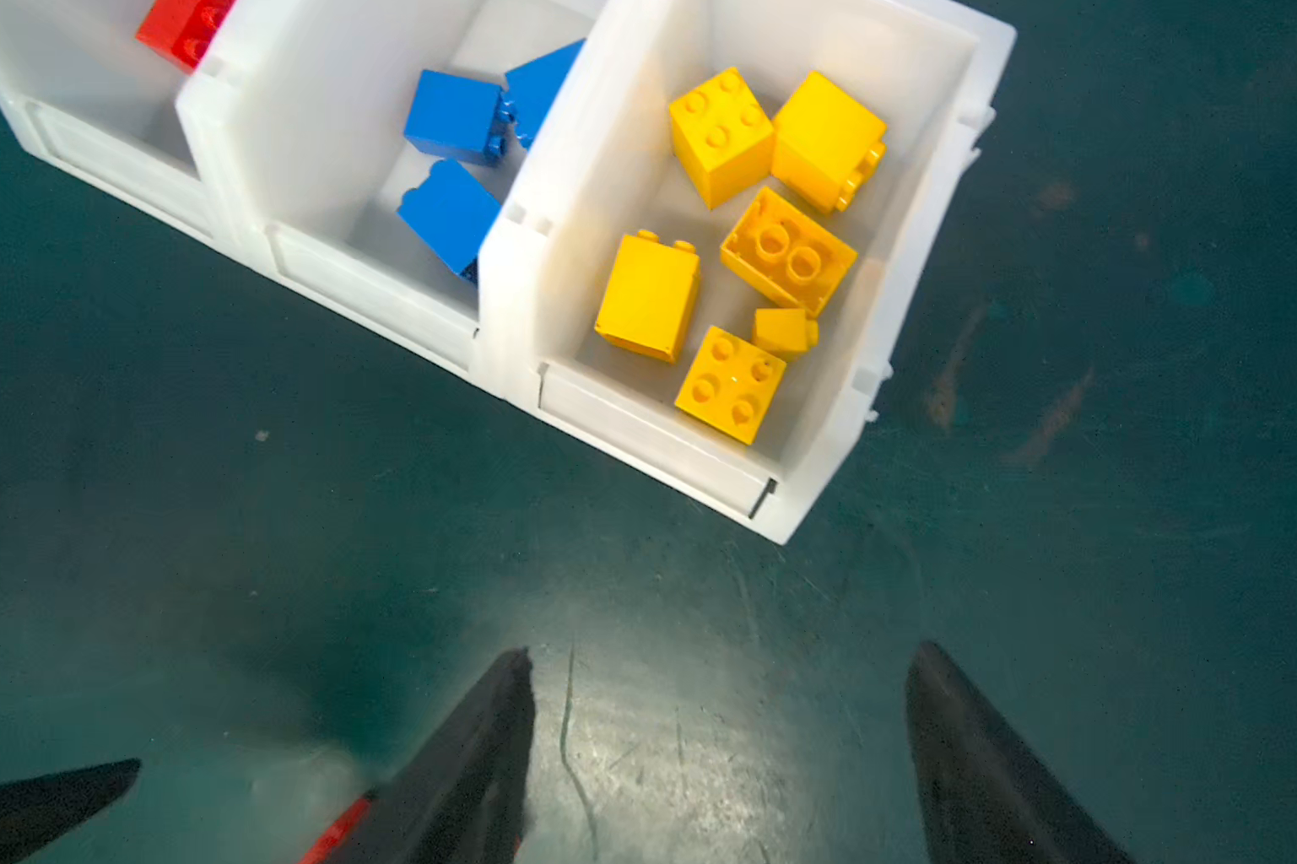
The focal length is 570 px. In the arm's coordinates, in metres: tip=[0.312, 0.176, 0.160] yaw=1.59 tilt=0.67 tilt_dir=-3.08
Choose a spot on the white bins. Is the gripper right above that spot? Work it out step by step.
White bins: pixel (656, 449)
Where the gripper would land: (714, 581)
Error right in the image: about -0.021 m
Error up in the image: about 0.048 m
Image right, in the arm's axes = (cos(yaw), sin(yaw)) = (cos(1.59), sin(1.59)) = (-0.019, 1.000)
Image up, in the arm's axes = (-sin(yaw), cos(yaw)) = (-1.000, -0.019)
Move = error right * image right + error up * image up = -0.021 * (-0.019, 1.000) + 0.048 * (-1.000, -0.019) = (-0.048, -0.022) m
Goal = tip + move = (0.312, 0.176) + (-0.048, -0.022) = (0.264, 0.154) m
Distance to move = sqrt((-0.048)^2 + (-0.022)^2) = 0.053 m
Lined up (within 0.02 m)? 0.053 >= 0.02, so no
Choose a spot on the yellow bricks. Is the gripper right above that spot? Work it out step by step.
Yellow bricks: pixel (719, 135)
Where the gripper would land: (714, 581)
Error right in the image: about 0.002 m
Error up in the image: about 0.167 m
Image right, in the arm's axes = (cos(yaw), sin(yaw)) = (cos(1.59), sin(1.59)) = (-0.019, 1.000)
Image up, in the arm's axes = (-sin(yaw), cos(yaw)) = (-1.000, -0.019)
Move = error right * image right + error up * image up = 0.002 * (-0.019, 1.000) + 0.167 * (-1.000, -0.019) = (-0.167, -0.001) m
Goal = tip + move = (0.312, 0.176) + (-0.167, -0.001) = (0.145, 0.175) m
Distance to move = sqrt((-0.167)^2 + (-0.001)^2) = 0.167 m
Lined up (within 0.02 m)? 0.167 >= 0.02, so no
